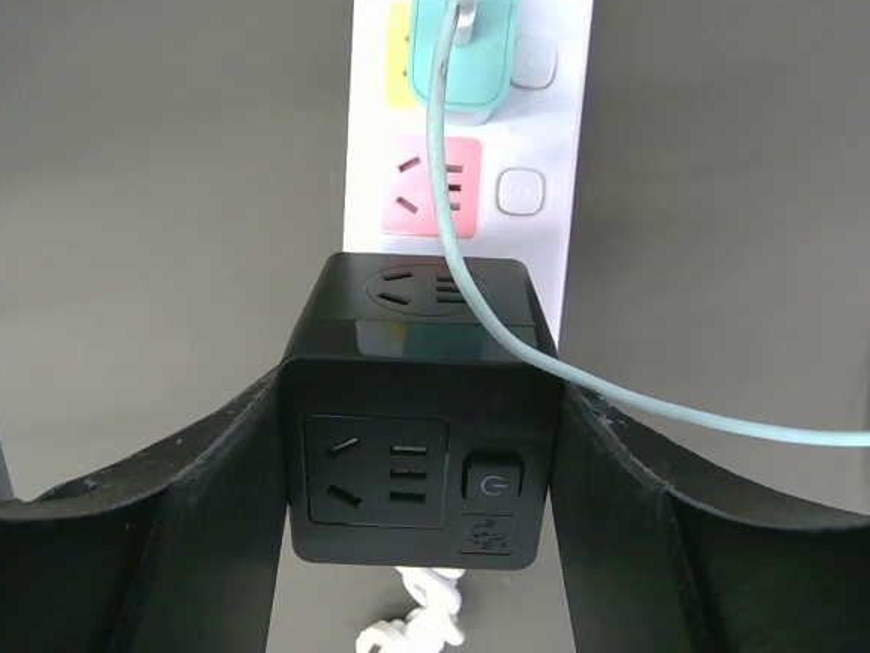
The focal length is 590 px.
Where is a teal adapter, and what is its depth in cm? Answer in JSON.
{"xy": [479, 71], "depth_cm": 15.2}
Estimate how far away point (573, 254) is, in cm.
23.1
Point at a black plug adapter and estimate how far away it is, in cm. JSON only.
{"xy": [419, 431], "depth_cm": 12.2}
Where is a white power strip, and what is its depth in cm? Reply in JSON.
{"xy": [519, 165], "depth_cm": 19.7}
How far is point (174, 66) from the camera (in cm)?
22.1
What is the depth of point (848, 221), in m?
0.227
